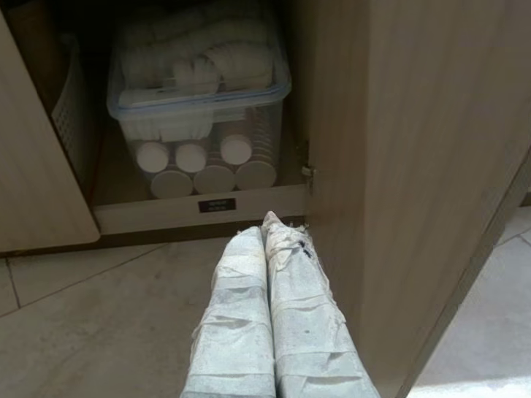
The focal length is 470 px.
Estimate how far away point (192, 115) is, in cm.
75.0
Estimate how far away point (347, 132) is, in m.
0.578
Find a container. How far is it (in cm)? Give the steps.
Location: (199, 82)
Opposite edges: (107, 106), (290, 89)
Size in the image = √((290 − 107)² + (106 − 89)²) = 184 px
Real size ≈ 29.5 cm
Distance from the camera = focal length × real size / size in the image = 470 × 29.5 / 184 = 75.4 cm
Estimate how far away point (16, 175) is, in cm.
77.2
